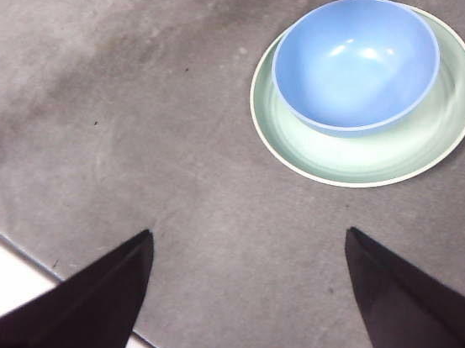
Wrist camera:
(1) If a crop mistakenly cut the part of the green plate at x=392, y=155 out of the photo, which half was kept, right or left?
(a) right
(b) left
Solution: (b) left
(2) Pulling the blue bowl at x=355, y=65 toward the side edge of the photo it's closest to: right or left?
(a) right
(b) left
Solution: (a) right
